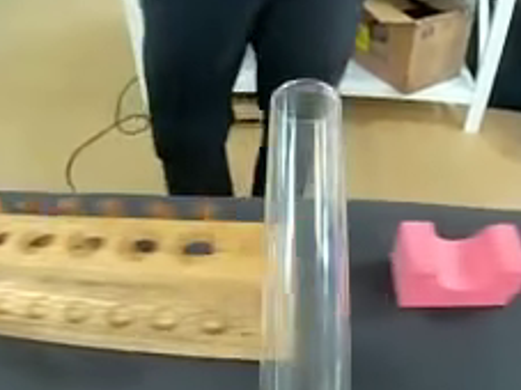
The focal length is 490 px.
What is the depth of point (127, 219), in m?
0.236
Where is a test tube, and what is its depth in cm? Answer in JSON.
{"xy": [308, 303], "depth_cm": 10.6}
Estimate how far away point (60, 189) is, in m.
1.407
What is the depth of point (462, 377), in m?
0.280
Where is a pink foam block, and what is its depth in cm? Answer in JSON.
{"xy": [480, 269], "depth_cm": 30.1}
